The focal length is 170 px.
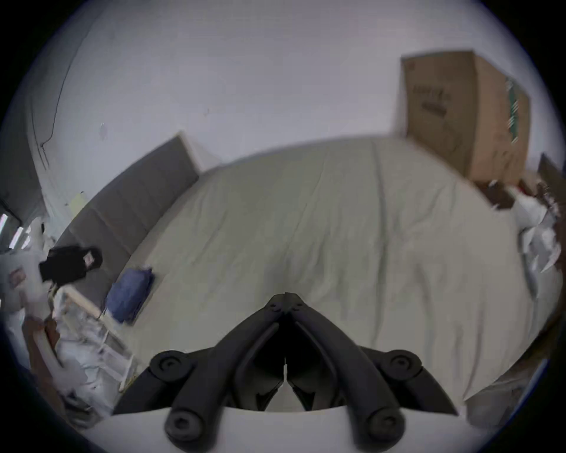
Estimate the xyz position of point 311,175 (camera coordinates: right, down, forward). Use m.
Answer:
(0.107, -0.195, 0.607)

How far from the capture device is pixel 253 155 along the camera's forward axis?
103.5cm

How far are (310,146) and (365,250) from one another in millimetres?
737

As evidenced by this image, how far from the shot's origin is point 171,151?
2.903 ft

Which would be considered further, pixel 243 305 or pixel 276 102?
pixel 276 102

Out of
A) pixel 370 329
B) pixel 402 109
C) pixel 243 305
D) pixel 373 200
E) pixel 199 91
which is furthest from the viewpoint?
pixel 199 91

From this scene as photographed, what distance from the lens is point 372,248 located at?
317 millimetres

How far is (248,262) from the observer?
38.3 cm

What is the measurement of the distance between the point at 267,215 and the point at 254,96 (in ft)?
2.634

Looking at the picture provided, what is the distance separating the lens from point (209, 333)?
271 millimetres

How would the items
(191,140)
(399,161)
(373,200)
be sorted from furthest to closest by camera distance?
(191,140) → (399,161) → (373,200)

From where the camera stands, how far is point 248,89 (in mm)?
758

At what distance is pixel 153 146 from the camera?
1053 mm

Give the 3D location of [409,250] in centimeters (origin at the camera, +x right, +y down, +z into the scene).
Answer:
(26.3, 4.9, 28.3)

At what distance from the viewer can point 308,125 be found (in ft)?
2.888

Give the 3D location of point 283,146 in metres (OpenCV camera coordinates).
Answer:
(0.002, -0.516, 0.994)

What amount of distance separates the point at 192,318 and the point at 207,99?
118.0 centimetres

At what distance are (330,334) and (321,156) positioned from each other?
769 mm

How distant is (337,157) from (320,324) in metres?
0.725

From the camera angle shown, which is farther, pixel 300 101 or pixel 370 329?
pixel 300 101

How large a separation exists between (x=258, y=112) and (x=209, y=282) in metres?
0.964

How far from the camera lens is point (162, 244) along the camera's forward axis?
1.868 feet

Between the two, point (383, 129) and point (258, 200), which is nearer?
point (258, 200)
